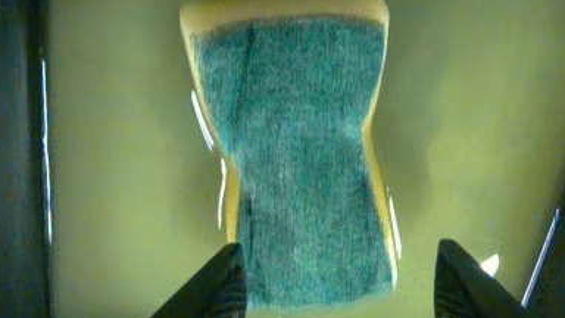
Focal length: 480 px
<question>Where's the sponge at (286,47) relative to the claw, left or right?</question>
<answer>Confirmed: left.</answer>
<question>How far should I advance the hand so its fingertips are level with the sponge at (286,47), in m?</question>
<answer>Around 0.038 m forward.</answer>
